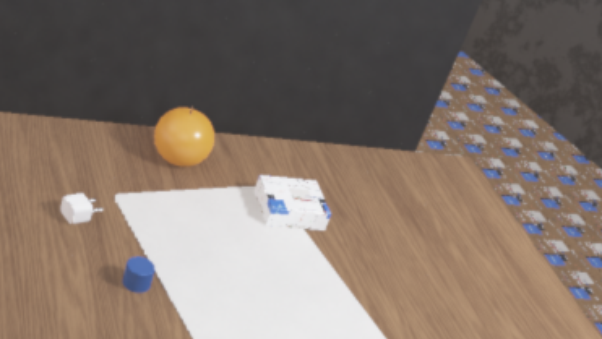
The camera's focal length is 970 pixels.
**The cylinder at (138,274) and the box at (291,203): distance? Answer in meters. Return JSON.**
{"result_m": 0.27}

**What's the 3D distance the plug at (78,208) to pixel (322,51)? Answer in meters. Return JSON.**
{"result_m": 0.59}

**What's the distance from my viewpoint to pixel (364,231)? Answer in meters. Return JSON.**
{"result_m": 1.31}

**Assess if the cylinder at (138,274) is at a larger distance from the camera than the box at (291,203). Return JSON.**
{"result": false}

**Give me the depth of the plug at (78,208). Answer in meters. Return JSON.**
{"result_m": 1.12}

